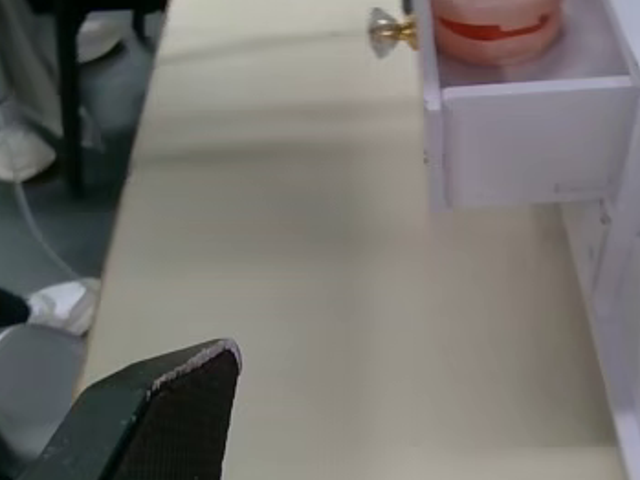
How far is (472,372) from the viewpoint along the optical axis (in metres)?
0.28

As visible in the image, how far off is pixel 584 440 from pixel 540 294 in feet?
0.22

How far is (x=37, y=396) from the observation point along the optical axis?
46.7 centimetres

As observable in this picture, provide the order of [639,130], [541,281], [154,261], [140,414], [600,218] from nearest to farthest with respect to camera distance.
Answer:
[140,414], [639,130], [600,218], [541,281], [154,261]

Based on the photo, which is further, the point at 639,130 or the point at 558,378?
the point at 558,378

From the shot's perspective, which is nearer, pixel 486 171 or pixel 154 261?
pixel 486 171

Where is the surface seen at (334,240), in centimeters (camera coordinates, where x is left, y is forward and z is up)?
(-0.8, 33.9, 0.0)

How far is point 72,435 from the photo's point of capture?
7.1cm

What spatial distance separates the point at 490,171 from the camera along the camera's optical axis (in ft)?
0.76

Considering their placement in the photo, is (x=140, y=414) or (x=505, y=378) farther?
(x=505, y=378)

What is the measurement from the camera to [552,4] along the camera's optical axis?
27.2 cm

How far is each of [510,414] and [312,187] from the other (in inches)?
6.05

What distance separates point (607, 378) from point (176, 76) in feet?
0.99

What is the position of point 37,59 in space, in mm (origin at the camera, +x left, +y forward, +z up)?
(493, 1397, 317)

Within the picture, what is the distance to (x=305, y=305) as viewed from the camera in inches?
12.52

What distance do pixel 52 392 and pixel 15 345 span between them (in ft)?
0.12

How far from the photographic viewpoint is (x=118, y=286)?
13.56 inches

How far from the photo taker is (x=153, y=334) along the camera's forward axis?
12.70 inches

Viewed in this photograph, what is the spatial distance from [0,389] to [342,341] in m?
0.25

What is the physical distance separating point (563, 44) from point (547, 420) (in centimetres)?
14.7

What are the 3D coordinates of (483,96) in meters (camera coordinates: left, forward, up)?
(-0.048, 0.211, 0.042)

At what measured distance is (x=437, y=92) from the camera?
218 millimetres

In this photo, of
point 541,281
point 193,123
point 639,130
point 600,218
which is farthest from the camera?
point 193,123
